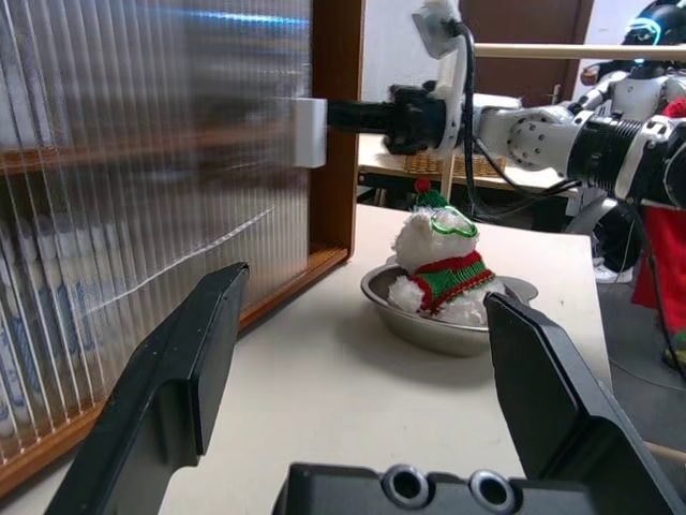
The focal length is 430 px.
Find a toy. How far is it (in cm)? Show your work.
Pixel: (446, 283)
Opposite edges: (397, 238), (494, 275)
Span in pixels = √((494 - 397)² + (275 - 238)²) = 104 px
True span ≈ 8.7 cm
Distance = focal length × true span / span in pixels = 430 × 8.7 / 104 = 36.0 cm
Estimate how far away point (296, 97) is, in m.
0.346
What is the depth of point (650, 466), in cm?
6.2
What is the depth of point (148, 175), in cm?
24.7
